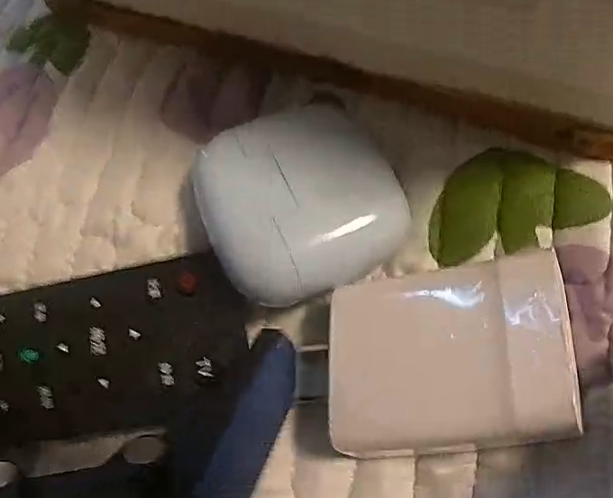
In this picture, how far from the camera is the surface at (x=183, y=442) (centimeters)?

8.3 centimeters

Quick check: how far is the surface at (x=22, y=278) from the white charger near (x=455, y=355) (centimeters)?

12.4 centimeters

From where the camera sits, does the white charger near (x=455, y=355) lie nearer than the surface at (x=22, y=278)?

Yes

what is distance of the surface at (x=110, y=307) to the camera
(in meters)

0.136 meters

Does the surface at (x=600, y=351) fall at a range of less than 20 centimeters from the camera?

Yes

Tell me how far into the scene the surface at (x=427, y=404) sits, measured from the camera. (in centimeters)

10.7 centimeters

